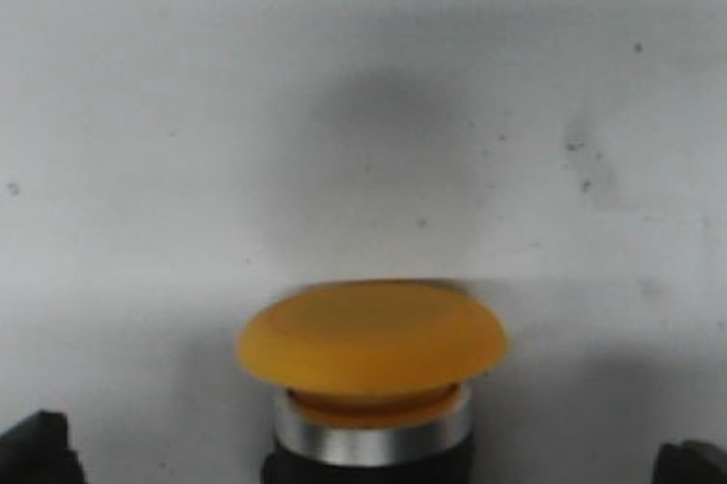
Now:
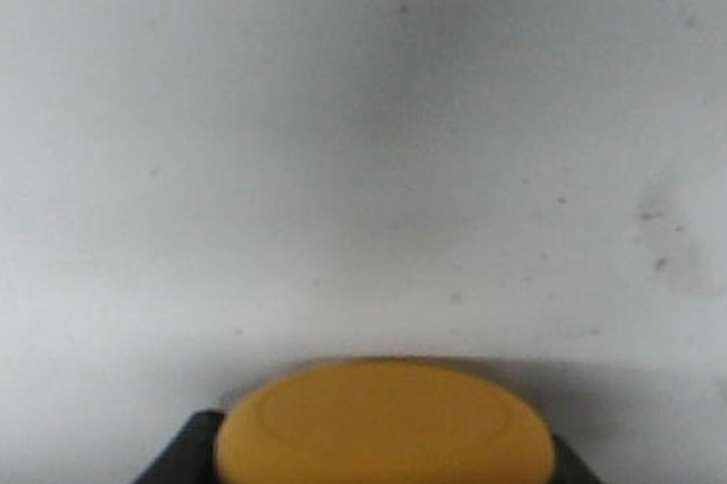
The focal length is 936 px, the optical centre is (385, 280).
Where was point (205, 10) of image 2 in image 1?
[205, 2]
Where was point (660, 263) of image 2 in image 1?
[586, 184]
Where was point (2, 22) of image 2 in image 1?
[44, 21]
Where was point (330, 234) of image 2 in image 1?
[316, 177]
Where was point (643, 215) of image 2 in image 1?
[569, 146]
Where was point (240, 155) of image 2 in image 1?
[239, 117]
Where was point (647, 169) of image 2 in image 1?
[569, 109]
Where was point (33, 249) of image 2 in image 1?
[77, 204]
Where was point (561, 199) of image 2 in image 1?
[501, 138]
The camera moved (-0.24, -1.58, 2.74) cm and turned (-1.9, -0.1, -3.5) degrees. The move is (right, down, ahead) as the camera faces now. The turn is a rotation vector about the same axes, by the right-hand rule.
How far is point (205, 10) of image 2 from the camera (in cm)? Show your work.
Same point in image 1: (205, 2)
Lens distortion: small
Without the rotation = (205, 2) rotated by (1.9, 0.1, 3.5) degrees = (223, -43)
Shift in y = -43 - 10 = -53 px
Pixels from centre = -43 - 280 = -323 px
Depth = (focal length * move down - pixels from centre * move ahead) / shift = (936 * (-1.58) - (-323) * 2.74) / (-53) = (-1478.88 - (-885.02)) / (-53) = -593.86 / (-53) = 11.2 cm
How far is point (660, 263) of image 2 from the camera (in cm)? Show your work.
Same point in image 1: (586, 184)
Lens distortion: small
Without the rotation = (586, 184) rotated by (1.9, 0.1, 3.5) degrees = (595, 165)
Shift in y = 165 - 263 = -98 px
Pixels from centre = 165 - 280 = -115 px
Depth = (focal length * move down - pixels from centre * move ahead) / shift = (936 * (-1.58) - (-115) * 2.74) / (-98) = (-1478.88 - (-315.1)) / (-98) = -1163.78 / (-98) = 11.9 cm
